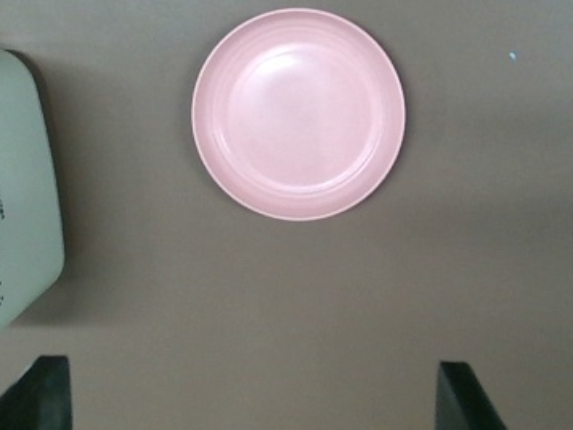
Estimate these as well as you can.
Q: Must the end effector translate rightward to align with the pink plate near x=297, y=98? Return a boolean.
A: True
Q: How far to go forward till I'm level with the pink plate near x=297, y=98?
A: 43.9 centimetres.
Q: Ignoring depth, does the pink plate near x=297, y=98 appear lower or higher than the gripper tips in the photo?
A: Higher.
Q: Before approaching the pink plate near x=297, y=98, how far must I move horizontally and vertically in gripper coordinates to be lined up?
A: 1.3 centimetres right, then 8.3 centimetres up.
